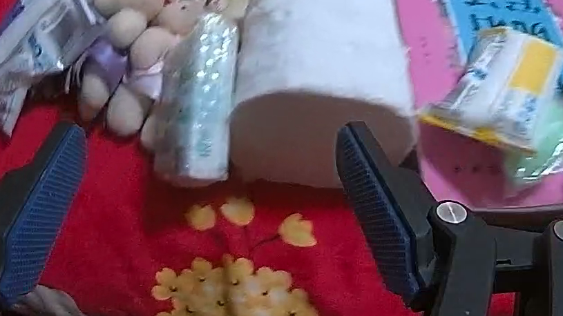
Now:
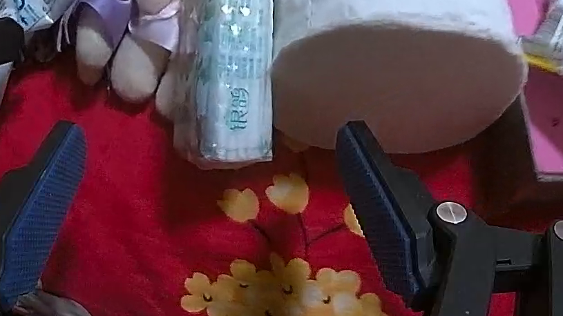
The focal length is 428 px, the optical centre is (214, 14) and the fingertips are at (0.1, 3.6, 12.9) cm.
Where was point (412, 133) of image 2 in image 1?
[325, 172]
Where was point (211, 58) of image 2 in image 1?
[188, 106]
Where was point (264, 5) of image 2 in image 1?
[228, 72]
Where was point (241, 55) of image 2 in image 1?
[209, 105]
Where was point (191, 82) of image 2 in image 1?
[172, 123]
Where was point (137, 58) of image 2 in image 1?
[129, 102]
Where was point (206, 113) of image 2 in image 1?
[183, 144]
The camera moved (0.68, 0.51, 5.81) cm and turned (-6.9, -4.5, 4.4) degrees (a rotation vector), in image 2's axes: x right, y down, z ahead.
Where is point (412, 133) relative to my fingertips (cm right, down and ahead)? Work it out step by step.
In image 1: (325, 172)
Lens distortion: too large to triangulate
Depth by eye ≈ 14.4 cm
Right of the camera ≈ 7.5 cm
Down from the camera ≈ 4.5 cm
Offset = (right, down, depth) - fingertips = (7.5, 4.5, 14.4) - (0.1, 3.6, 12.9) = (7.4, 0.9, 1.5) cm
Between the fingers? no
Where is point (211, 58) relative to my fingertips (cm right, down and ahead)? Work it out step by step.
In image 1: (188, 106)
Lens distortion: small
With the camera's turn undone = (188, 106) rotated by (6.9, 4.5, -4.4) degrees = (227, 54)
Disparity in x = 227 - 211 = 16 px
Pixels from centre = 227 - 214 = 13 px
Depth = (focal length × move right - pixels from centre × move ahead) / disparity = (428 × 0.68 - 13 × 5.81) / 16 = (291.04 - 75.53) / 16 = 215.51 / 16 = 13.5 cm
Right of the camera = (x - centre x) × depth / focal length = (211 - 214) × 13.5 / 428 = -0.1 cm
Down from the camera = (y - centre y) × depth / focal length = (58 - 14) × 13.5 / 428 = 1.4 cm
Offset = (right, down, depth) - fingertips = (-0.1, 1.4, 13.5) - (0.1, 3.6, 12.9) = (-0.2, -2.2, 0.6) cm
Between the fingers? no
